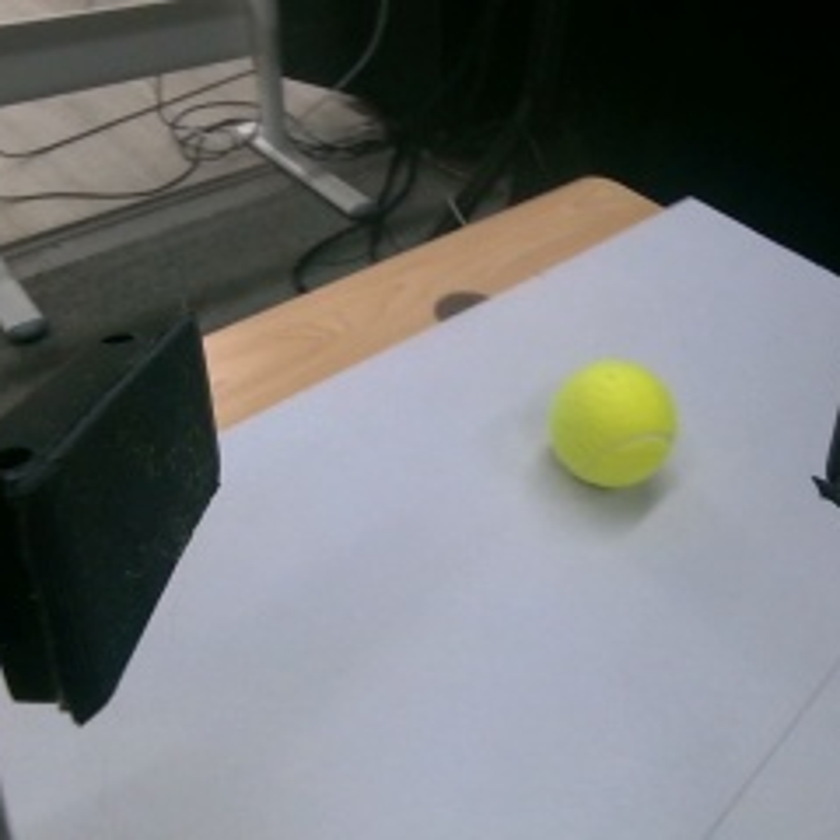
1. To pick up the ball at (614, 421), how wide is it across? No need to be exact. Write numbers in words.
sixty-five millimetres
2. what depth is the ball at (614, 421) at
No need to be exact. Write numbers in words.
three hundred seventy-four millimetres
